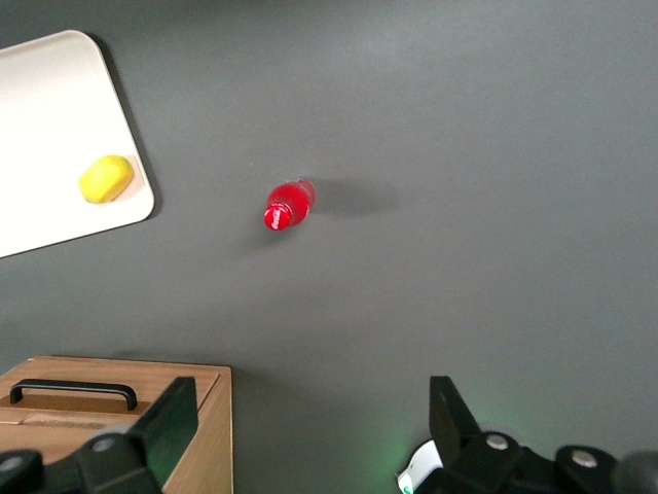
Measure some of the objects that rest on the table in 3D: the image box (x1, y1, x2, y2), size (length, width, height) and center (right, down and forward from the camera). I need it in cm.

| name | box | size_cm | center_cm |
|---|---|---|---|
| red bottle | [264, 179, 316, 231] | [4.7, 4.3, 16.6] | [-4.4, -6.0, 50.5] |

